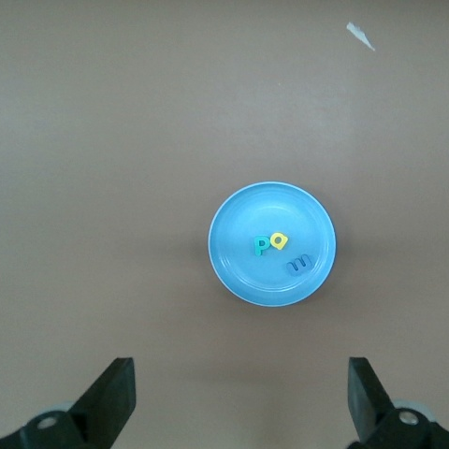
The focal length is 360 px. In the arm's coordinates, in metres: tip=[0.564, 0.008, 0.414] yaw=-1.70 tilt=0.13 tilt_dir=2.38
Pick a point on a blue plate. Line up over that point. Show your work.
Blue plate: pixel (272, 234)
Going straight down, the gripper lands at: (279, 217)
Gap right in the image ≈ -0.011 m
Gap up in the image ≈ -0.027 m
Image right, in the arm's axes = (cos(yaw), sin(yaw)) = (cos(-1.70), sin(-1.70)) = (-0.129, -0.992)
Image up, in the arm's axes = (-sin(yaw), cos(yaw)) = (0.992, -0.129)
Move = gap right × image right + gap up × image up = -0.011 × (-0.129, -0.992) + (-0.027) × (0.992, -0.129) = (-0.025, 0.014) m
Goal = tip + move = (0.564, 0.008) + (-0.025, 0.014) = (0.539, 0.022) m
Distance to move = √((-0.025)² + 0.014²) = 0.029 m
Lined up before moving (within 0.02 m)? 0.029 ≥ 0.02, so no
